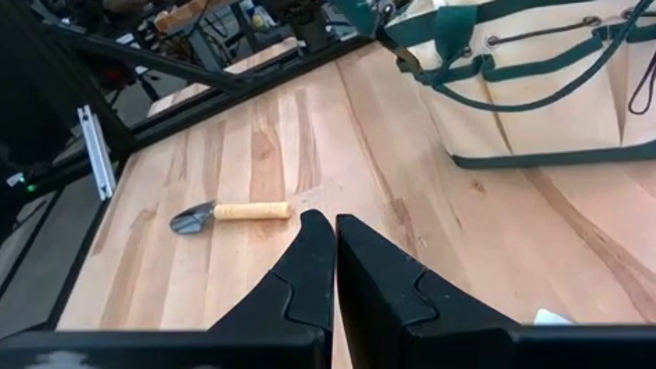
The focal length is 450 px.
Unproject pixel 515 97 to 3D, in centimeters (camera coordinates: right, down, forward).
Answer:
(12.5, -5.9, 30.8)

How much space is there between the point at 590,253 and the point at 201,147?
50.0 centimetres

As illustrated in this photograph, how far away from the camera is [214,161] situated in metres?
0.598

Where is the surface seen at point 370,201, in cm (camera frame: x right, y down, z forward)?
(3.8, 1.5, 41.7)

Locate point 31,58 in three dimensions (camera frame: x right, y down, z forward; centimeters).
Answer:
(-43.6, -18.4, 62.3)

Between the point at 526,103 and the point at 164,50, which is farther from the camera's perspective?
the point at 164,50

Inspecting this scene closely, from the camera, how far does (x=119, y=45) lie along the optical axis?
632 millimetres

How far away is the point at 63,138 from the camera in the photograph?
350.4 cm

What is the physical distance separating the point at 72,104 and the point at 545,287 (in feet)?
2.253

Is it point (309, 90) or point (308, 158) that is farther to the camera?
point (309, 90)

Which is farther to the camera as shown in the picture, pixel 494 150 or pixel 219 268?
pixel 219 268

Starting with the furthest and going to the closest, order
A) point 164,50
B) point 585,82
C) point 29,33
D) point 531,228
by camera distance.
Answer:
1. point 164,50
2. point 29,33
3. point 531,228
4. point 585,82

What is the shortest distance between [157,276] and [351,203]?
0.707 ft

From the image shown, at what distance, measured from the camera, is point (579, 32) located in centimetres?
27.6

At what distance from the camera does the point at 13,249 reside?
2625mm

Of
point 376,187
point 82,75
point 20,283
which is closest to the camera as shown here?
point 376,187

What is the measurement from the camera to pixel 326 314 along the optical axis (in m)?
0.064

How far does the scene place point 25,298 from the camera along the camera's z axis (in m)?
2.138

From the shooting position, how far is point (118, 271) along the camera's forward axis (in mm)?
495

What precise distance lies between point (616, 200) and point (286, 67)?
48.7 centimetres

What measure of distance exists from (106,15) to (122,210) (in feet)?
4.915

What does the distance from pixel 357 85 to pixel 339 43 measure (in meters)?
0.116

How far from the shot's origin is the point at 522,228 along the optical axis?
33.3cm
